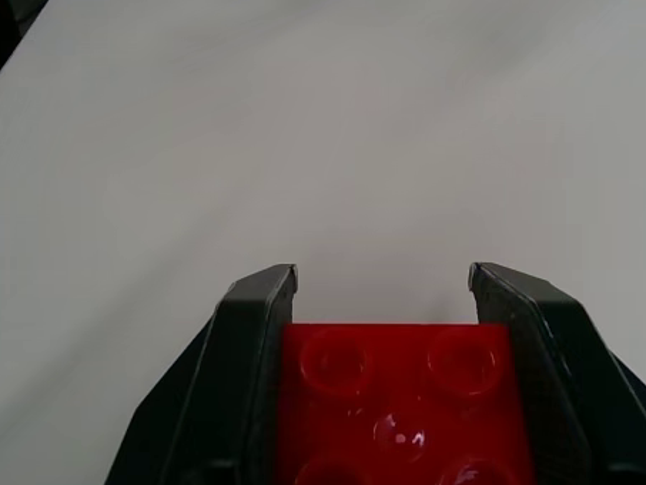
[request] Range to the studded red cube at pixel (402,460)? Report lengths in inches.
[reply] 2.6 in.
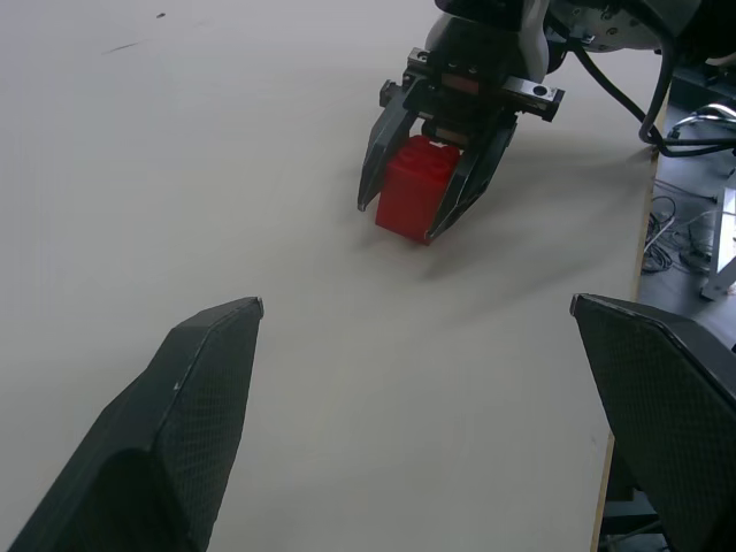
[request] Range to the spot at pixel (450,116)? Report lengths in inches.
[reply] 8.8 in.
